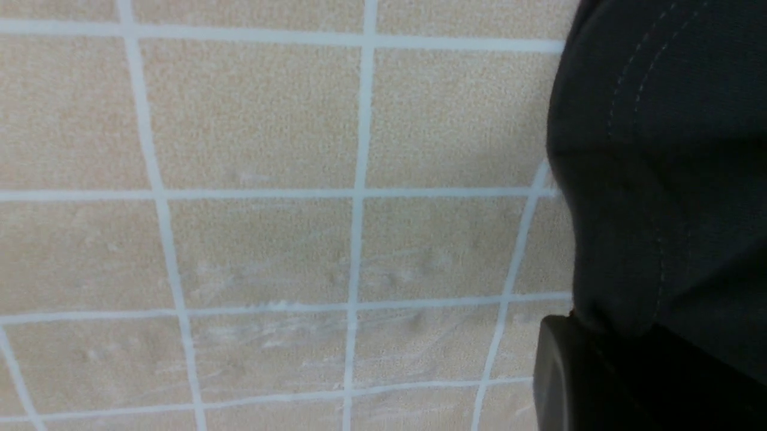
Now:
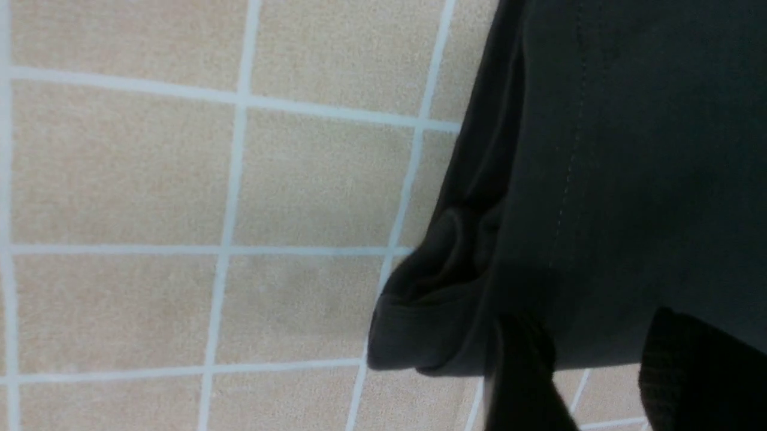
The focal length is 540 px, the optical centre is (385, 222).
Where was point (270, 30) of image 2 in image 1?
out of view
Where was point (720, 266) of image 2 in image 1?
out of view
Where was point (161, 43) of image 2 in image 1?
out of view
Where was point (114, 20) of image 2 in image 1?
out of view
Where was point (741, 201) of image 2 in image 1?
out of view
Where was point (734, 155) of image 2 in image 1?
out of view
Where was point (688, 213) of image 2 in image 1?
out of view
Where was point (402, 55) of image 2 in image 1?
out of view
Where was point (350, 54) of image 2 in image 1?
out of view
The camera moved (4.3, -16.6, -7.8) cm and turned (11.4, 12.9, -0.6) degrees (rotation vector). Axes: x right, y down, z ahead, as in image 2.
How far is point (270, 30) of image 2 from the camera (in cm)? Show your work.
Match in image 1: out of view, so can't triangulate
Depth ≈ 12.4 cm
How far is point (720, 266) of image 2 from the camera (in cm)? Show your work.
Match in image 1: out of view, so can't triangulate
Depth ≈ 16.6 cm
